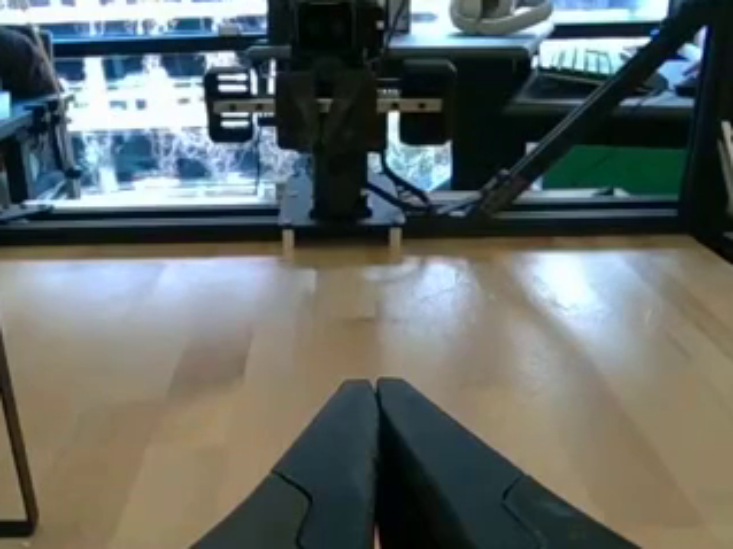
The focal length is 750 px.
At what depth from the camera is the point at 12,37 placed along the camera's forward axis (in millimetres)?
2299

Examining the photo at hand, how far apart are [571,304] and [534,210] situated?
0.21 m

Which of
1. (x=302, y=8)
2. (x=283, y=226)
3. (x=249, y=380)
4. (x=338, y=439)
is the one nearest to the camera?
(x=338, y=439)

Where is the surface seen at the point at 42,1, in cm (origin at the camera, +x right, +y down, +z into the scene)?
(-139.6, -117.9, 308.7)

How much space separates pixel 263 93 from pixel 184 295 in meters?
0.18

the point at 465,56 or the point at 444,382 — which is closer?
the point at 444,382

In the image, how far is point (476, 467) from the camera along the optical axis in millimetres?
77

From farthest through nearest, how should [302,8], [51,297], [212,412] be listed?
[51,297] > [302,8] > [212,412]

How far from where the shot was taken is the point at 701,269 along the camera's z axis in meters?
0.69

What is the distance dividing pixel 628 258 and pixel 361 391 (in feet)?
2.17

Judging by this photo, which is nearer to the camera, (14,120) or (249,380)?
(249,380)

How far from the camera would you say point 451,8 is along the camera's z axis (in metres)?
1.39

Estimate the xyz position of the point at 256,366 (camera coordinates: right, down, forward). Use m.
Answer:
(-0.077, 0.064, 0.509)

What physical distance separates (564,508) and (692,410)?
0.44 meters

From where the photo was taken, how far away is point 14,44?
2297 millimetres

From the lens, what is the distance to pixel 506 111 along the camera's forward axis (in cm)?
115.7

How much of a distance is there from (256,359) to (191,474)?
0.439 ft

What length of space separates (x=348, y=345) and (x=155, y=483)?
19.1 centimetres

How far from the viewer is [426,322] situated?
0.58 metres

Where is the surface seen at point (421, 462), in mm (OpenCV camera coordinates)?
(6, 20, 78)

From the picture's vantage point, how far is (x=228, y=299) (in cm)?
62.0

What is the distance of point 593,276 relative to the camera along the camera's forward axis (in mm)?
670

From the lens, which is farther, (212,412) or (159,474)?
(212,412)
